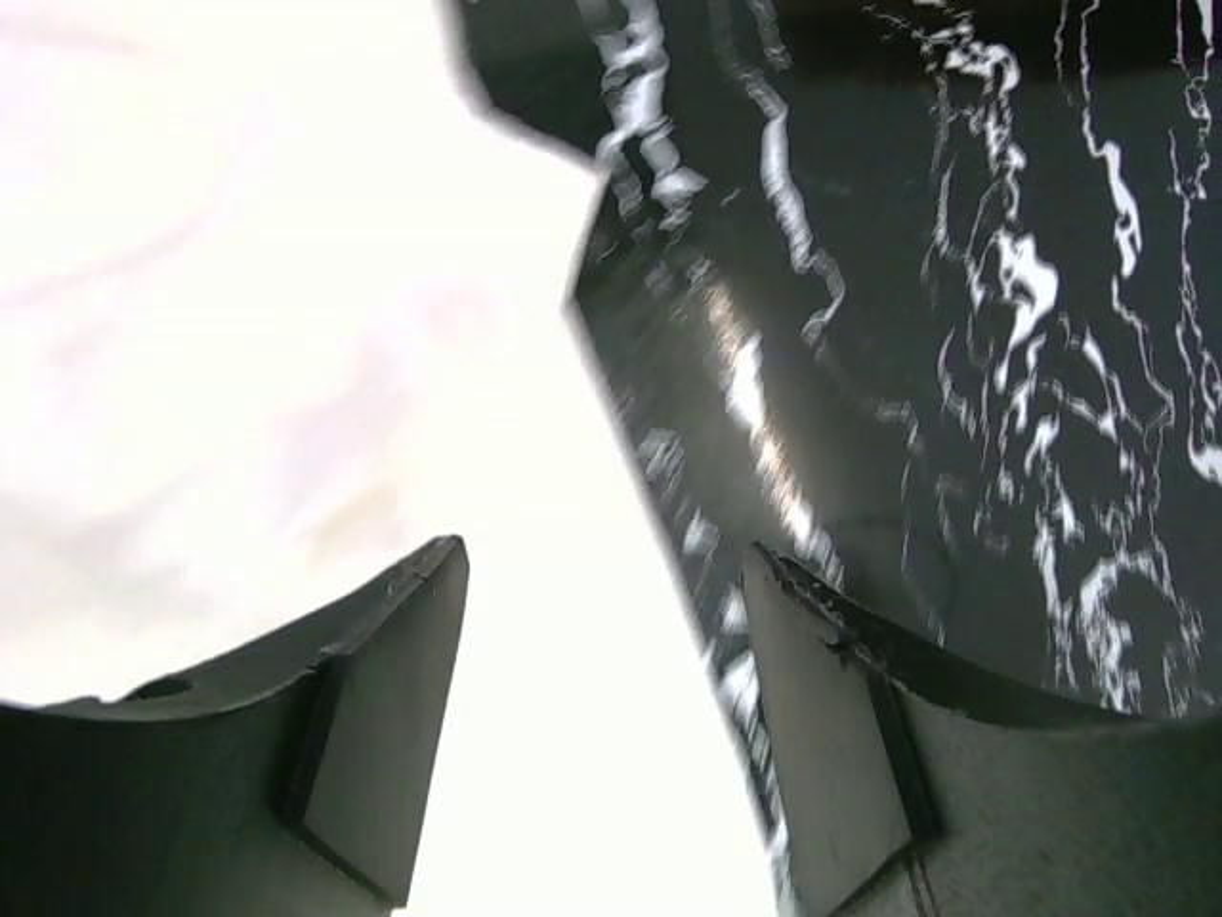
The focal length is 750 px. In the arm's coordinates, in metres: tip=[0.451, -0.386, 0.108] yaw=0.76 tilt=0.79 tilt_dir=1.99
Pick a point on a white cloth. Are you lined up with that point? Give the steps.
White cloth: pixel (291, 362)
Going straight down, the gripper lands at: (513, 490)
Offset right in the image ≈ -0.063 m
Offset up in the image ≈ 0.039 m
Image right, in the arm's axes = (cos(yaw), sin(yaw)) = (cos(0.76), sin(0.76)) = (0.725, 0.689)
Image up, in the arm's axes = (-sin(yaw), cos(yaw)) = (-0.689, 0.725)
Move = offset right × image right + offset up × image up = -0.063 × (0.725, 0.689) + 0.039 × (-0.689, 0.725) = (-0.073, -0.015) m
Goal = tip + move = (0.451, -0.386) + (-0.073, -0.015) = (0.378, -0.401) m
Distance to move = √((-0.073)² + (-0.015)²) = 0.075 m
Lined up (within 0.02 m)? 0.075 ≥ 0.02, so no
